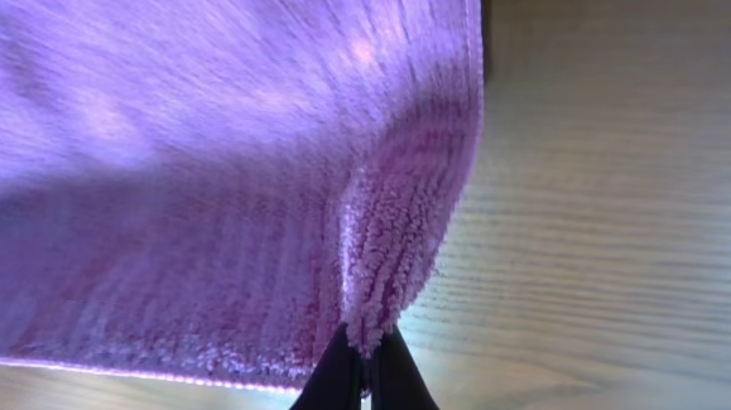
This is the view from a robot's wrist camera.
<question>Pick the nearer of point (x=582, y=154) and the cloth near (x=216, y=167).</question>
<answer>point (x=582, y=154)</answer>
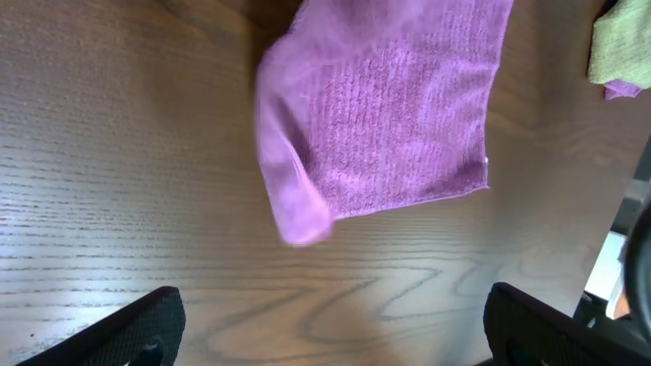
<question>Pick the nearer of point (x=636, y=146) and the cloth near (x=392, y=112).</question>
<answer>cloth near (x=392, y=112)</answer>
